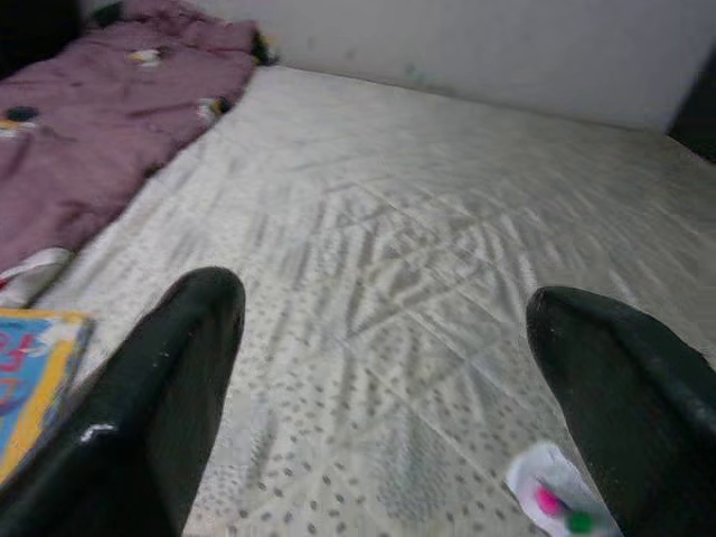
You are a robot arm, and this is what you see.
Seen from the camera, point (460,188) lies further off than point (649,271) by about 13 centimeters.
Point (468,218) is at a depth of 76 centimeters.
Of point (434,323) and point (691,187), the more remote from the camera is point (691,187).
In this image, the depth of point (495,356) is roughly 51 centimeters.
The z-distance from the camera to point (374,248) is 64 centimeters.
As the crow flies, point (434,323) to point (468,218) is 29 centimeters.
Point (649,271) and point (691,187) sit about 52 centimeters from each other.
